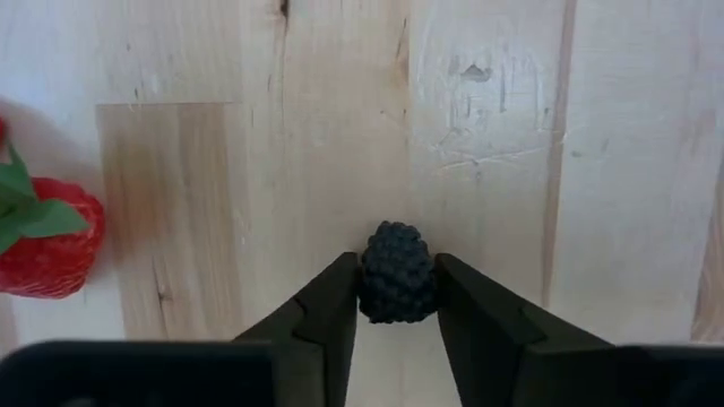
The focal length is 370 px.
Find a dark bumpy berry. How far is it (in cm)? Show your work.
Location: (397, 271)
Edge pixels: (398, 222), (398, 321)
Span in pixels = 321 - 222 = 99 px
Real span ≈ 2.6 cm
Distance = focal length · real span / span in pixels = 370 · 2.6 / 99 = 9.7 cm
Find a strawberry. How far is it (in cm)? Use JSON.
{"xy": [46, 231], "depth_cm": 8.6}
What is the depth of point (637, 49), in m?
0.096
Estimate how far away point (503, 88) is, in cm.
10.0
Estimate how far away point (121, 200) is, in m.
0.110
